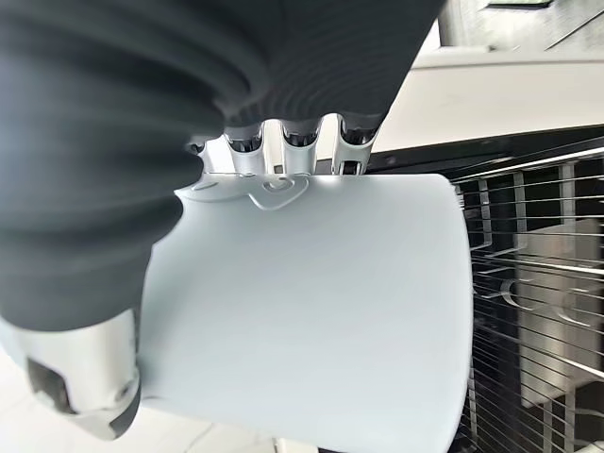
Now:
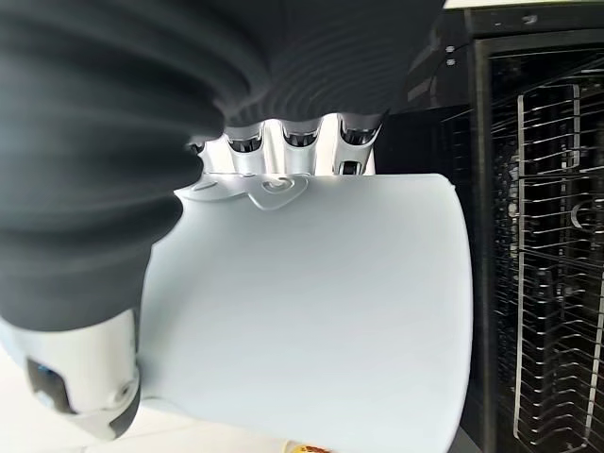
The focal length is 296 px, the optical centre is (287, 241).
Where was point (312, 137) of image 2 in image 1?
on the gripper
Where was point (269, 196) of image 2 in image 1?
moved
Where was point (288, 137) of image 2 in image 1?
on the gripper
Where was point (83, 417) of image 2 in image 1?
on the gripper
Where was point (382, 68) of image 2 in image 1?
on the gripper
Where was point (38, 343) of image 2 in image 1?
on the gripper
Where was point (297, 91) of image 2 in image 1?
on the gripper
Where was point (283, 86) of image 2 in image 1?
on the gripper
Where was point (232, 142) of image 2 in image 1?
on the gripper
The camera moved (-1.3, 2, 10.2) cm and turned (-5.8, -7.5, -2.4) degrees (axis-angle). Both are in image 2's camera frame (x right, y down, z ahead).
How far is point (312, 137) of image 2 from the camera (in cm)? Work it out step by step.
Match in image 1: it moves with the camera, so can't triangulate
Depth ~ 12.4 cm
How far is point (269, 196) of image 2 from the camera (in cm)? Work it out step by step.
Match in image 1: it moved, so can't triangulate
Depth ~ 9.8 cm
